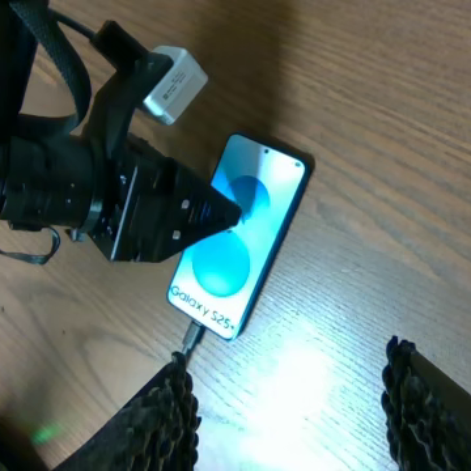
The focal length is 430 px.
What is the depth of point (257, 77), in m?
0.339
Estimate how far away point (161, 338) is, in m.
0.383
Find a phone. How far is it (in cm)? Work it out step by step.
Pixel: (262, 172)
Edge pixels: (201, 323), (274, 145)
Size in the image = sqrt((274 - 201)^2 + (323 - 145)^2) = 192 px
Physical size: about 15.8 cm
Distance = focal length * physical size / size in the image = 430 * 15.8 / 192 = 35.4 cm
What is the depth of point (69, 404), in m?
0.432
